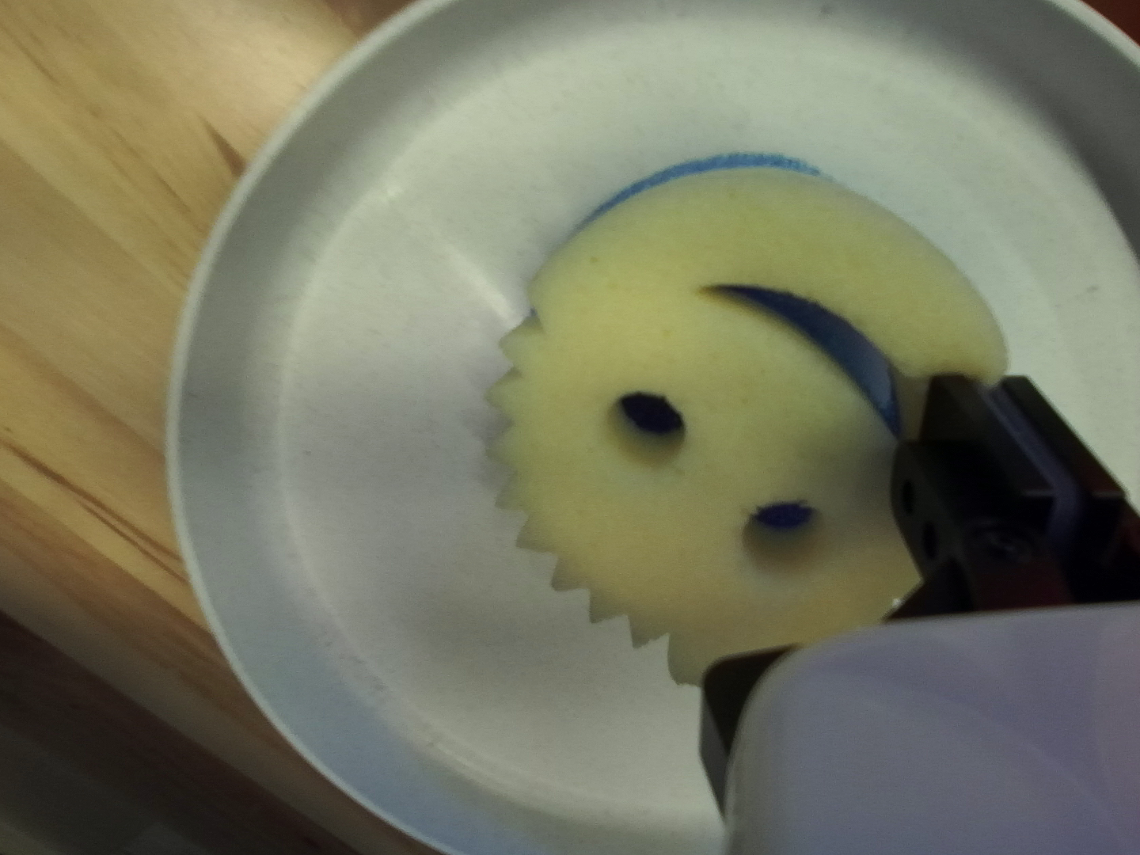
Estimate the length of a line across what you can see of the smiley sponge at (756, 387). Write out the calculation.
Actual span: about 10.0 cm
Edges: (592, 611), (887, 210)
Span in pixels = sqrt((887 - 592)^2 + (611 - 210)^2) = 498 px
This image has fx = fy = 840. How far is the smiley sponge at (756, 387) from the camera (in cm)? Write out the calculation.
Distance = focal length * actual span / span in pixels = 840 * 10.0 / 498 = 16.9 cm
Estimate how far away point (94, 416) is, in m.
0.20
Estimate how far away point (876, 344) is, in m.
0.15
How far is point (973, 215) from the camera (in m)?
0.19
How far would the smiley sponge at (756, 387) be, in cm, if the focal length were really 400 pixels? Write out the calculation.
Distance = focal length * actual span / span in pixels = 400 * 10.0 / 498 = 8.0 cm
